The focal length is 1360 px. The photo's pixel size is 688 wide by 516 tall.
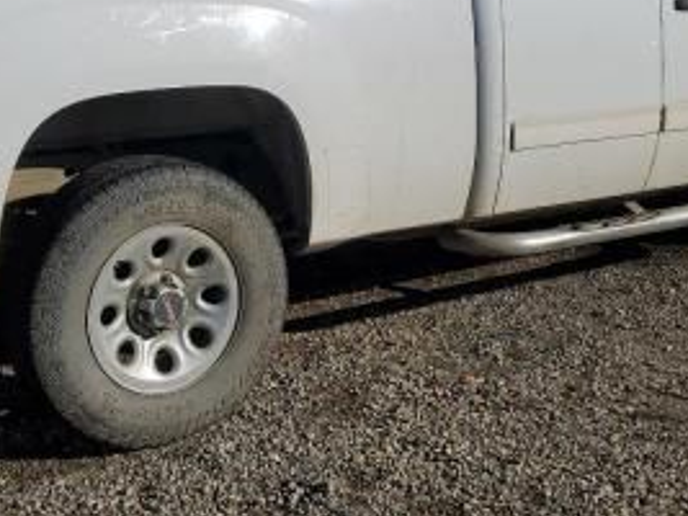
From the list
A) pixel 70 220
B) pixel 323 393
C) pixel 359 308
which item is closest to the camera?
pixel 70 220

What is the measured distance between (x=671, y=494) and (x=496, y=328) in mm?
1451

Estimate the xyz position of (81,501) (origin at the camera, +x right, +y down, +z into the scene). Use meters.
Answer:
(-0.72, 0.66, 3.77)

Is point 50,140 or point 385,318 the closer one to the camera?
point 50,140

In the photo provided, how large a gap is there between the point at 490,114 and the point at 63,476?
1778mm

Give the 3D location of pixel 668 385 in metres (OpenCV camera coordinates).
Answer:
(1.08, 0.42, 4.63)

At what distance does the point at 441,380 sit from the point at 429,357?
9.4 inches

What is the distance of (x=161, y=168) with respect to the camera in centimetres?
394

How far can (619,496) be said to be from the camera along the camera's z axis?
12.5 ft

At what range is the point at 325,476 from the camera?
3925mm

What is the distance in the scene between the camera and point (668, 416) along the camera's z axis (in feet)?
14.3

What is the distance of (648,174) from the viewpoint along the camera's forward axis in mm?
5083

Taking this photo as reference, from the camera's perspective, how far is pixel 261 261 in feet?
13.5

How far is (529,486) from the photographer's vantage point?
12.6ft

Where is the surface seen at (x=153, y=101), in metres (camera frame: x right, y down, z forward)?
(-0.60, -0.49, 4.23)

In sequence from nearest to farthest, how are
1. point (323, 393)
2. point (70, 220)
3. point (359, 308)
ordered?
point (70, 220), point (323, 393), point (359, 308)

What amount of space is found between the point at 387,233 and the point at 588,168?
84 cm

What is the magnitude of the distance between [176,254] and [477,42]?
1.23m

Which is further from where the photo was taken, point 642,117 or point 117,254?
point 642,117

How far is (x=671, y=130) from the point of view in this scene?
198 inches

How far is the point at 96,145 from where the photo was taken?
4373 mm

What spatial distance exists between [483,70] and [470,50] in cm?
8

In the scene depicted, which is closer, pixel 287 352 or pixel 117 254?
pixel 117 254
